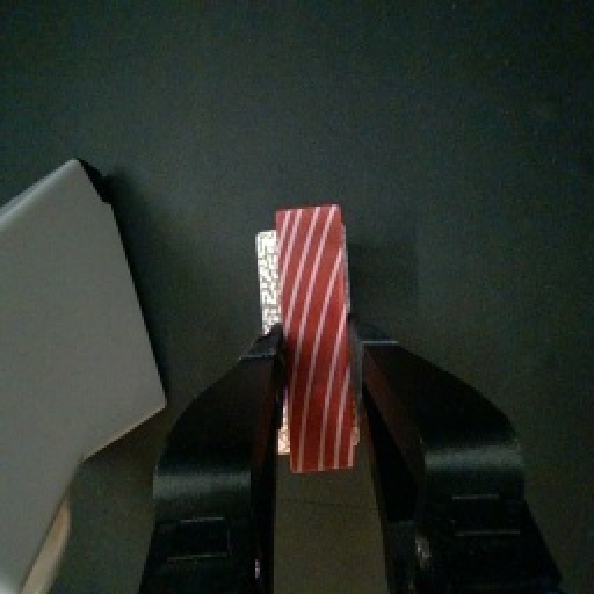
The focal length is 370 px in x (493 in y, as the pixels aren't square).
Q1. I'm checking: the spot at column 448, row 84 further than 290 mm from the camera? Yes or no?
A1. No.

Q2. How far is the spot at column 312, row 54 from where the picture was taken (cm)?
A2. 18.7 cm.

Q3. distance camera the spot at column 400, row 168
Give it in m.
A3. 0.182 m.

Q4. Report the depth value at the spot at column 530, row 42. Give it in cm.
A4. 17.3 cm.

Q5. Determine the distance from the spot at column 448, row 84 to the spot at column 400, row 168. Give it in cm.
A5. 3.8 cm.

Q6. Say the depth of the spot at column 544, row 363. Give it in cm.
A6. 17.5 cm.

